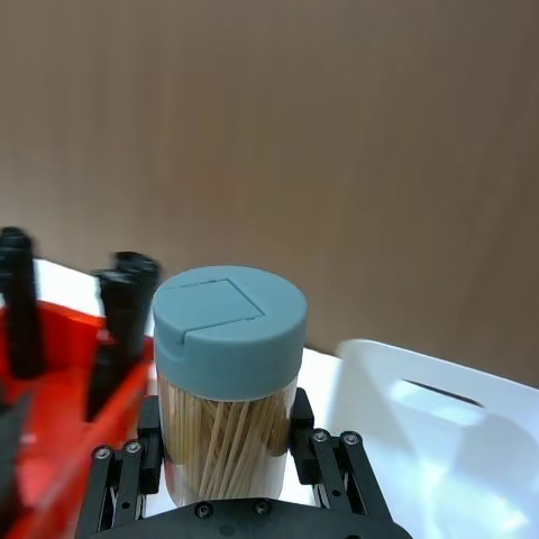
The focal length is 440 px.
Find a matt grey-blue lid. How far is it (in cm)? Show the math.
Location: (229, 334)
Opposite edges: (154, 333), (304, 333)
Size in the image = 304 − 154 = 150 px
Actual size ≈ 4.1 cm
Depth = focal length × actual size ÷ size in the image = 440 × 4.1 ÷ 150 = 12.0 cm
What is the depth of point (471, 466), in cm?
40.9
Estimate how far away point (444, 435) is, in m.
0.41
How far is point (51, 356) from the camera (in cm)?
48.7
